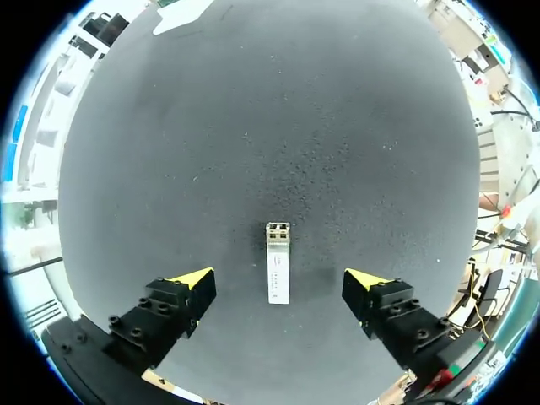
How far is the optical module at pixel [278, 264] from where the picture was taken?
Its depth is about 10.4 cm.
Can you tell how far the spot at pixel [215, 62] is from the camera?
The camera is 11.1 cm from the spot at pixel [215, 62].
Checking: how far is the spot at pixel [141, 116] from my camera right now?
Looks like 11.5 cm.
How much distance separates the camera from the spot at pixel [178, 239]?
Roughly 11.5 cm.
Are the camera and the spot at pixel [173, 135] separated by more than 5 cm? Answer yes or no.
yes
